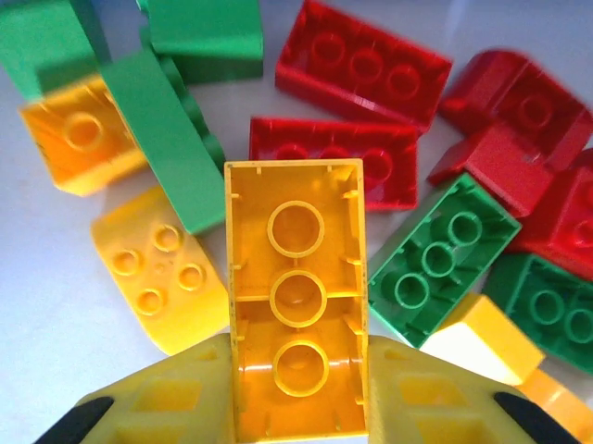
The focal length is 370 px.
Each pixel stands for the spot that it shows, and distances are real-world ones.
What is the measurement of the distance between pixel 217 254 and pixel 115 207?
0.046 metres

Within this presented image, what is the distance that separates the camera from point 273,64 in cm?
16.0

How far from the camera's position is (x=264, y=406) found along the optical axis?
85 mm

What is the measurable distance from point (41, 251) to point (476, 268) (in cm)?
17.0

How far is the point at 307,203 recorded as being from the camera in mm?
91

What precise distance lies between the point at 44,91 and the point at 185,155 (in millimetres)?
66

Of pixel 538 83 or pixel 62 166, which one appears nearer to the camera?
pixel 62 166

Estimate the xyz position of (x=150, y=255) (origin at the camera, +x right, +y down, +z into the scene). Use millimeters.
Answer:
(-52, 12, 129)

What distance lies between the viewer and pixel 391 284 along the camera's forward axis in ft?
0.441

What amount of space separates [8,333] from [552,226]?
0.677 ft

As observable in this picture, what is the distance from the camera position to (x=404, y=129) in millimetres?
138

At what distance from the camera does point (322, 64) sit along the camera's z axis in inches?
5.54

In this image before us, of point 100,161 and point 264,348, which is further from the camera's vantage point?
point 100,161

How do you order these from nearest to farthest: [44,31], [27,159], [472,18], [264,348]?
[264,348]
[44,31]
[27,159]
[472,18]

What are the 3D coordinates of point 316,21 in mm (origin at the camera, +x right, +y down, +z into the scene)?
(8, -78, 141)

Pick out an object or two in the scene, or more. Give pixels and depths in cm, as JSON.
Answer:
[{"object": "yellow-orange brick", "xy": [296, 296], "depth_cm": 8.9}]

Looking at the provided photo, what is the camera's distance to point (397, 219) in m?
0.158

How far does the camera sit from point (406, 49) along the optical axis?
14.3 centimetres
